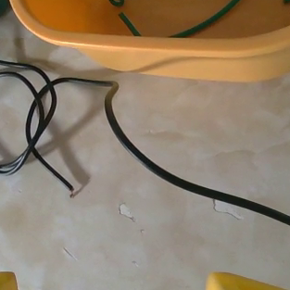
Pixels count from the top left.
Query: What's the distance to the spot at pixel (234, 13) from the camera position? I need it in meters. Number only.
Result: 0.202
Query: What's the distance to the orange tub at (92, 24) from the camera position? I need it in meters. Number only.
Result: 0.225
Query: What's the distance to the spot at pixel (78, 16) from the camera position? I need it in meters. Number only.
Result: 0.218
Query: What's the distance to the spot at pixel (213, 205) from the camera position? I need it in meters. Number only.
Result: 0.187
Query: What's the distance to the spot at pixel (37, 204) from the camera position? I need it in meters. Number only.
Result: 0.220
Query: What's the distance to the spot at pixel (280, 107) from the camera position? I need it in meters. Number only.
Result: 0.187
